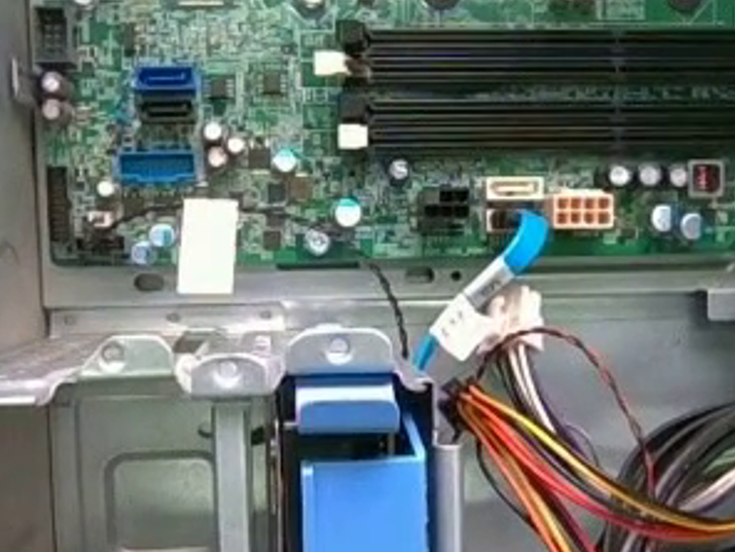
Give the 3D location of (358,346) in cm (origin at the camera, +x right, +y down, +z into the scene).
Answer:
(-0.1, 1.2, 15.9)

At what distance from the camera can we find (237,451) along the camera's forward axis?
0.534 feet

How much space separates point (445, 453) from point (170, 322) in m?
0.153

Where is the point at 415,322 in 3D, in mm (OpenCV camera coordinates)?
(15, 15, 311)

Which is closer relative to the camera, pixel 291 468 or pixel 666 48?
pixel 291 468

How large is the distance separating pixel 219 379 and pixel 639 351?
199 mm

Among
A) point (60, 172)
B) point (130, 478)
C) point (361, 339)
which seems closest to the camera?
point (361, 339)

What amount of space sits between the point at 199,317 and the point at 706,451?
156 millimetres

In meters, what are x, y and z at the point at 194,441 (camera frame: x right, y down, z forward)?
(-0.056, 0.053, 0.312)

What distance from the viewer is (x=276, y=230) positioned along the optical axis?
0.975 feet

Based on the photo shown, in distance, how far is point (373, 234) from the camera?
301mm

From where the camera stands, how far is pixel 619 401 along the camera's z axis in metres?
0.321

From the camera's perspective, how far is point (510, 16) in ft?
1.000

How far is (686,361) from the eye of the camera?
324 mm

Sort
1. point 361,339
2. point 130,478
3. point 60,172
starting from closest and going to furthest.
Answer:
1. point 361,339
2. point 60,172
3. point 130,478

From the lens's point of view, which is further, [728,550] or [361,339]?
[728,550]

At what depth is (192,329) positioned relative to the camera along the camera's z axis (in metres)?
0.304

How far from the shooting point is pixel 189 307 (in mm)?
305

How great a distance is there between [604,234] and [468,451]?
3.19 inches

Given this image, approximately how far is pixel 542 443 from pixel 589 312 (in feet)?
0.245

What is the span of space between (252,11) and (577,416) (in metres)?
0.162

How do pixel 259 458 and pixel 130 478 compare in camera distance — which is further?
pixel 130 478

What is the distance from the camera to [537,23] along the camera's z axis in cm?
30.6
